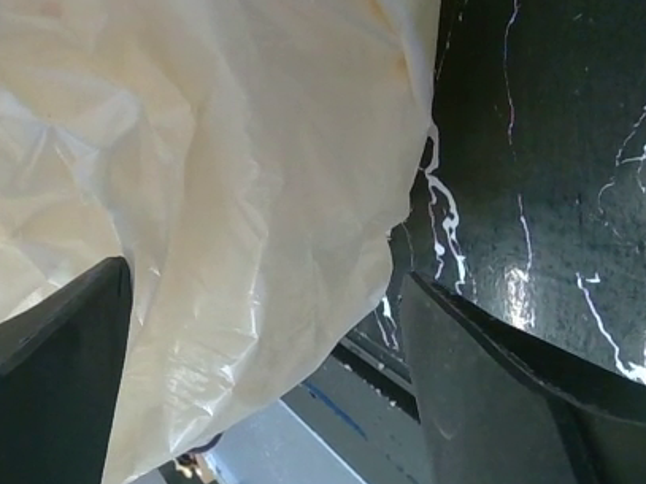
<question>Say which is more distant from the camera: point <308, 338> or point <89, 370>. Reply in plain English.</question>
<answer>Checking point <308, 338> against point <89, 370>, the farther from the camera turns out to be point <308, 338>.</answer>
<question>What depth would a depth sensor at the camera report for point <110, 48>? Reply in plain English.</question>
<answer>The z-distance from the camera to point <110, 48> is 17.5 centimetres.</answer>
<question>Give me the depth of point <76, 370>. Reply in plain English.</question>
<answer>Along the camera's viewing axis, point <76, 370> is 10.7 centimetres out.</answer>
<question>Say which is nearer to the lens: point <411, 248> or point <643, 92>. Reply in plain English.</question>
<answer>Comparing point <411, 248> and point <643, 92>, the smaller distance from the camera belongs to point <643, 92>.</answer>
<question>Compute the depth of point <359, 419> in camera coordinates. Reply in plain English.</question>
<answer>By my estimate, point <359, 419> is 49.4 centimetres from the camera.</answer>
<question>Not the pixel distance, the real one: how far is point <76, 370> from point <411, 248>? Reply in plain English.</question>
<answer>A straight line from point <76, 370> to point <411, 248> would be 25.9 centimetres long.</answer>
